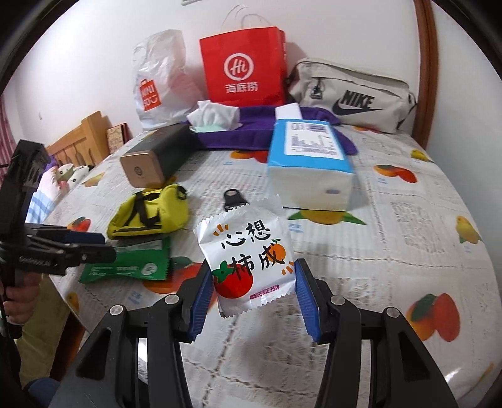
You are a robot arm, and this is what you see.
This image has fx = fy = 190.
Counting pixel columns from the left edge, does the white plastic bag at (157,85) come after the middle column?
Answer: No
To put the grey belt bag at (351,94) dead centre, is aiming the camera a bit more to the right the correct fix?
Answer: Yes
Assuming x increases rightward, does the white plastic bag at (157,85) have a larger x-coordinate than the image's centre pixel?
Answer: No
